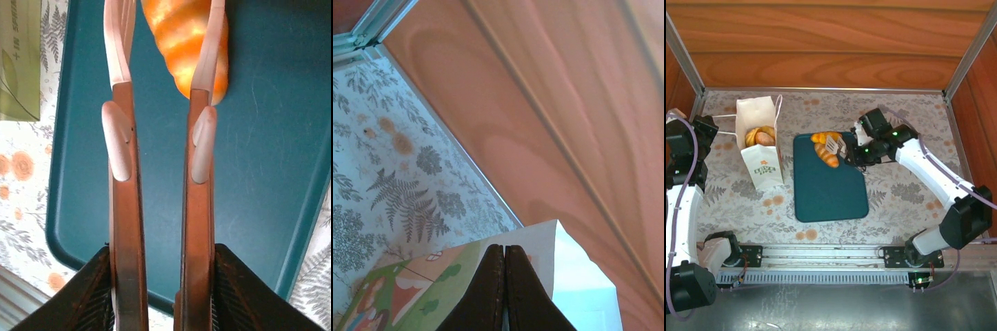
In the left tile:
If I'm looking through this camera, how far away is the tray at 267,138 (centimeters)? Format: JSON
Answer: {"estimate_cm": 22.8}
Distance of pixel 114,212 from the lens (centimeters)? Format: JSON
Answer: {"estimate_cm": 7.9}
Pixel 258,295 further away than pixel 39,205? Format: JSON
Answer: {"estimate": false}
